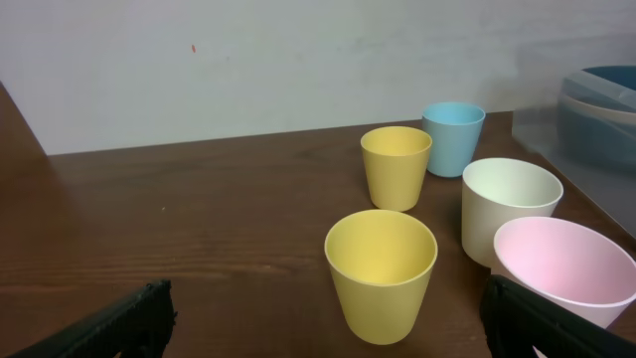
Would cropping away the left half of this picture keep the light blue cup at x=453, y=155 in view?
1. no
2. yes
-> 2
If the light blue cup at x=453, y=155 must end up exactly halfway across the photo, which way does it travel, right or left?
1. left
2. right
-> 1
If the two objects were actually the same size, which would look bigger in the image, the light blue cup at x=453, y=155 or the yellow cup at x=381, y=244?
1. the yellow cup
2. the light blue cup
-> 1
